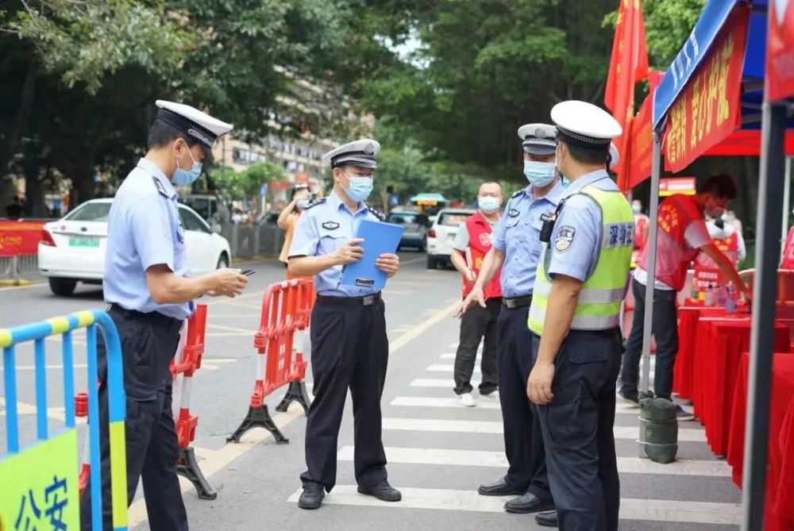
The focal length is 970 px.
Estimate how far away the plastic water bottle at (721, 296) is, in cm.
835.9
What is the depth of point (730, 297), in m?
7.559
